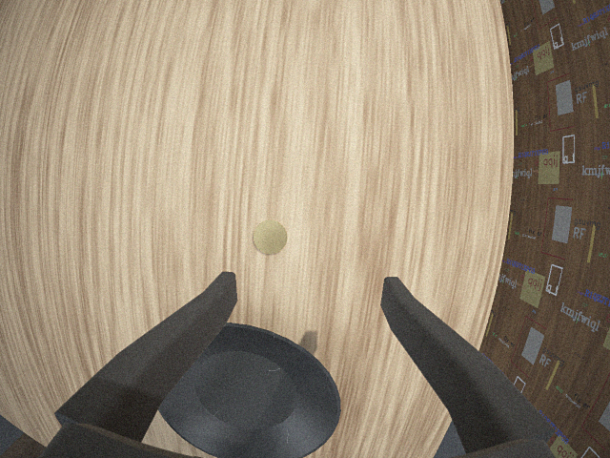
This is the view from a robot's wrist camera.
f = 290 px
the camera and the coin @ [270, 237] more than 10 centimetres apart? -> Yep.
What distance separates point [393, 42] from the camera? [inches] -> Around 7.6 inches.
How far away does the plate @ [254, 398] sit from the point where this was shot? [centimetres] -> Around 22.8 centimetres.
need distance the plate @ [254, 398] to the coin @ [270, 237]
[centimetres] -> Around 14.8 centimetres.
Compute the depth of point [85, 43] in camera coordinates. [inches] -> Around 7.5 inches.
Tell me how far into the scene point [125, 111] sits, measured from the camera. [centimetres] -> Around 20.0 centimetres.
